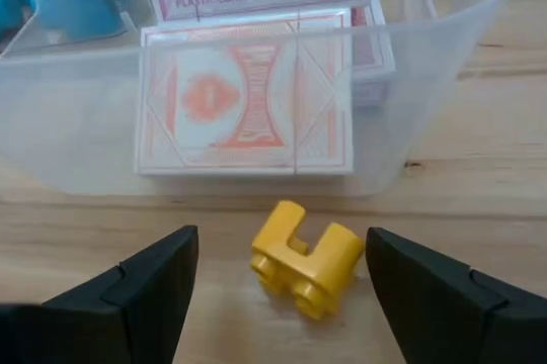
How distant is the small yellow brick from the gripper fingertips, in metres?
0.013
